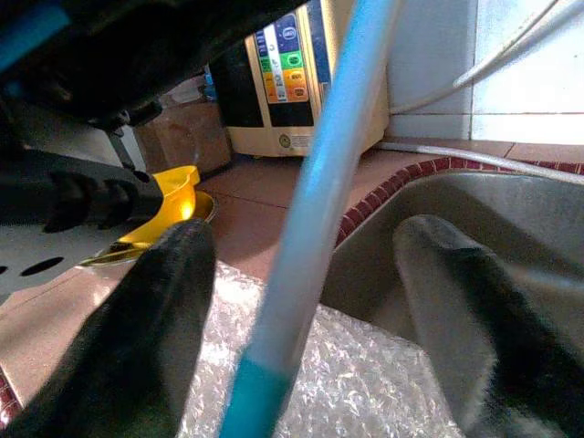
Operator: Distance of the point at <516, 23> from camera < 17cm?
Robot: No.
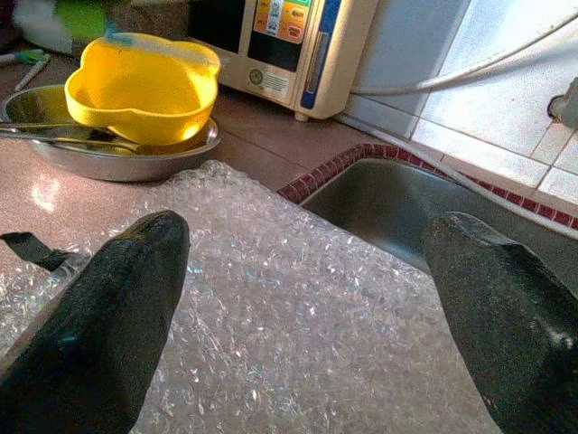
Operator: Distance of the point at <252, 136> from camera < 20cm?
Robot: No.
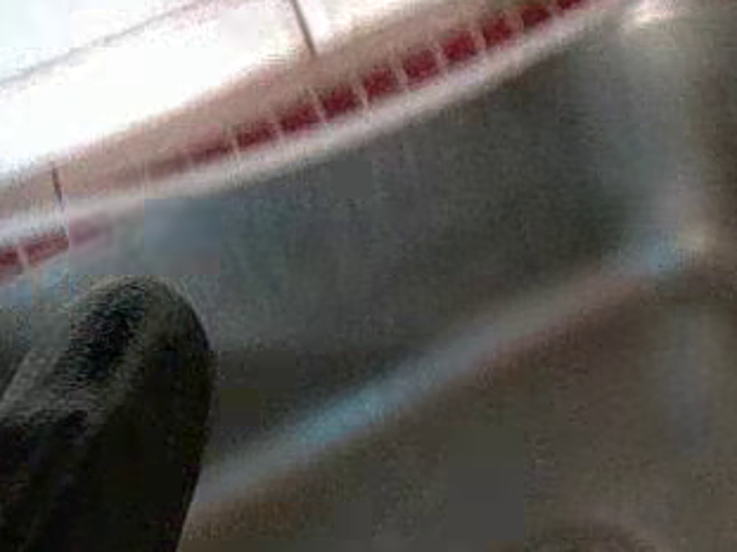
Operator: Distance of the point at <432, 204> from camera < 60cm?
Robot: Yes.
